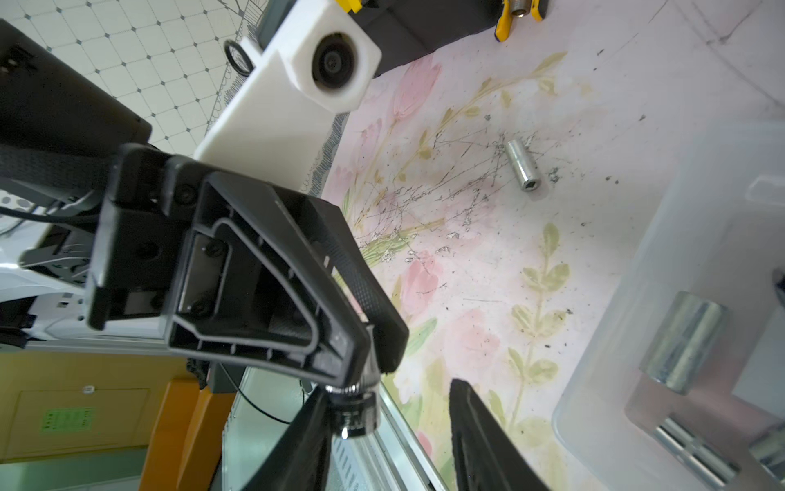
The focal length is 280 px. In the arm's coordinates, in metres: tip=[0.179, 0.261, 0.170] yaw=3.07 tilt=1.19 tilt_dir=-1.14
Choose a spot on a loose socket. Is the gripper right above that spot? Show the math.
Loose socket: pixel (522, 166)
Where the gripper would land: (390, 396)
Gap right in the picture ≈ 0.014 m
Gap up in the picture ≈ 0.170 m
Picture right, in the arm's axes = (cos(yaw), sin(yaw)) = (cos(3.07), sin(3.07)) = (-0.997, 0.072)
Picture up, in the arm's axes = (-sin(yaw), cos(yaw)) = (-0.072, -0.997)
Move = gap right × picture right + gap up × picture up = 0.014 × (-0.997, 0.072) + 0.170 × (-0.072, -0.997) = (-0.026, -0.168) m
Goal = tip + move = (0.179, 0.261) + (-0.026, -0.168) = (0.153, 0.093) m
Distance to move = √((-0.026)² + (-0.168)²) = 0.170 m
Lined up (within 0.02 m)? 0.170 ≥ 0.02, so no
